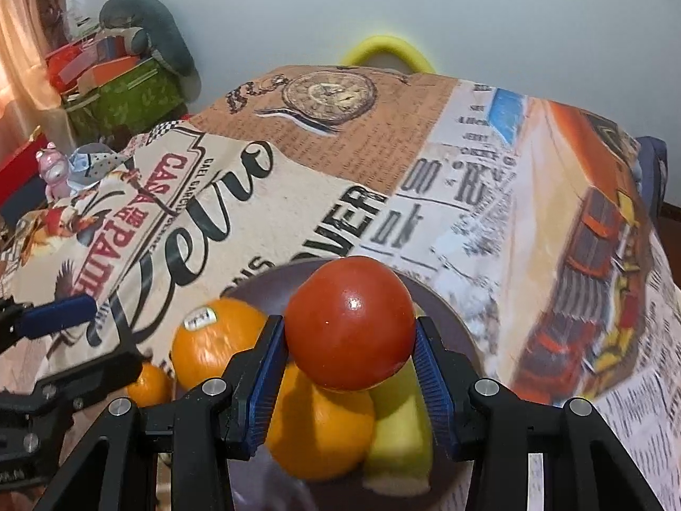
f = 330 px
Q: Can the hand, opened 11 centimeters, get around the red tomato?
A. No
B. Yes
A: B
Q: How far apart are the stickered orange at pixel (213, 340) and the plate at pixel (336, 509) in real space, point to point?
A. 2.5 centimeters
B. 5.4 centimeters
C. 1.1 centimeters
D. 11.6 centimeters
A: D
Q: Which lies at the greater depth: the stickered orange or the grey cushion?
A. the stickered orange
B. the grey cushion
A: B
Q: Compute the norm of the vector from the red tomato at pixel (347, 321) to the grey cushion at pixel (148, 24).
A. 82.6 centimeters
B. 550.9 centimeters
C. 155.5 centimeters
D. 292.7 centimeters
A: C
